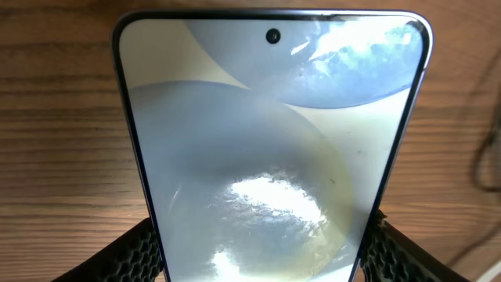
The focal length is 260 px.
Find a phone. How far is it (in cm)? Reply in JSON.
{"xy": [268, 93], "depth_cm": 6.6}
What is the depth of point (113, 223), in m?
0.170
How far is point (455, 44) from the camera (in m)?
0.175
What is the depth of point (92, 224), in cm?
16.7
